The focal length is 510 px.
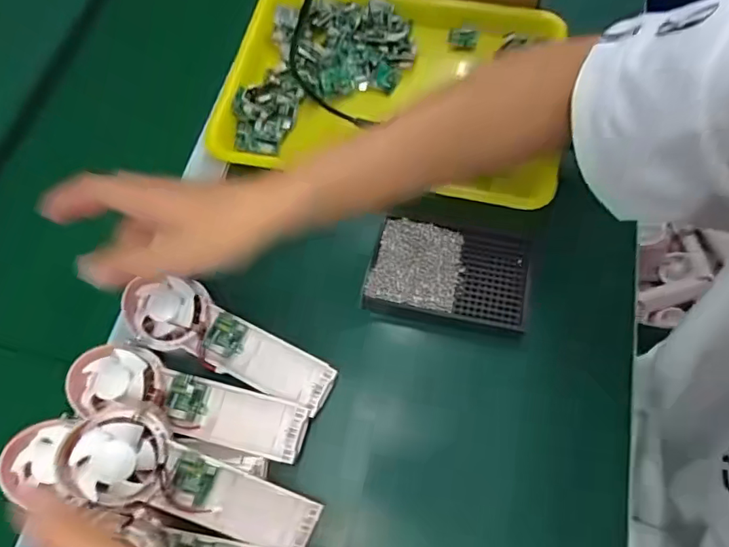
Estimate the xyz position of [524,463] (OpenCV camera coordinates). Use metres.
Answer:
(0.165, 0.195, 0.519)

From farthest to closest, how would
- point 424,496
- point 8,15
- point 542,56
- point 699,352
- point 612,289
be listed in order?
point 8,15 > point 424,496 > point 612,289 > point 542,56 > point 699,352

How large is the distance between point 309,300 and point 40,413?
279 mm

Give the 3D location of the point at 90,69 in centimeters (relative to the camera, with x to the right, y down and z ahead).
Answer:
(-39.7, -29.6, 74.5)

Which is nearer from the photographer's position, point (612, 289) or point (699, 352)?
point (699, 352)

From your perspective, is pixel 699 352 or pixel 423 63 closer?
pixel 699 352

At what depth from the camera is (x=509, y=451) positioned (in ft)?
1.72

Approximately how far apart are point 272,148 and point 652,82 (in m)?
0.33

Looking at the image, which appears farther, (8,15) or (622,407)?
(8,15)

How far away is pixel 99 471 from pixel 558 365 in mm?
412

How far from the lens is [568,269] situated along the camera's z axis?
0.47 metres

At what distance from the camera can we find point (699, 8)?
0.29 metres

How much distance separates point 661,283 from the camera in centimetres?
93.2

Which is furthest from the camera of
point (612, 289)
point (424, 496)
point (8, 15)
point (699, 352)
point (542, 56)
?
point (8, 15)

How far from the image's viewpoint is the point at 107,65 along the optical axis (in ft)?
2.43

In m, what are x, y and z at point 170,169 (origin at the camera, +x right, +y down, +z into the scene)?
(-0.325, -0.174, 0.857)

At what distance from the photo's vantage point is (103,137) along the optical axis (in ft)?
2.66

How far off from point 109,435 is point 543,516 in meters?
0.41

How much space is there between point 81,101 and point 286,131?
1.492 feet

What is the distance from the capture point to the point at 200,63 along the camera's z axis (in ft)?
2.54

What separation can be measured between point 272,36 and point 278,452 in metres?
0.45

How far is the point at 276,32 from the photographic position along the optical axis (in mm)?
562

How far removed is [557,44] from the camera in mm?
358
